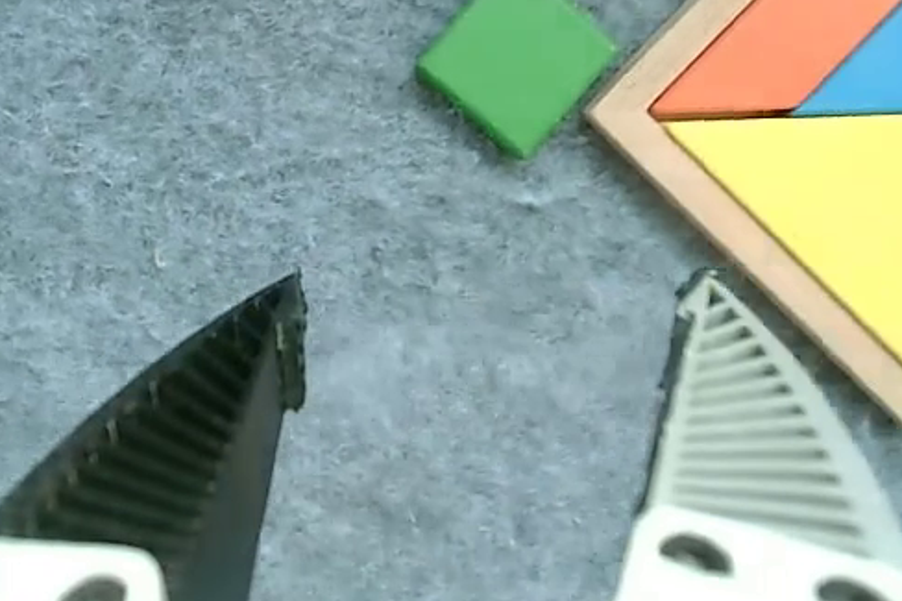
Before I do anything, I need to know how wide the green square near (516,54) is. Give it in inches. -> 1.4 in
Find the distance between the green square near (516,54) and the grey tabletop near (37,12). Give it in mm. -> 118 mm
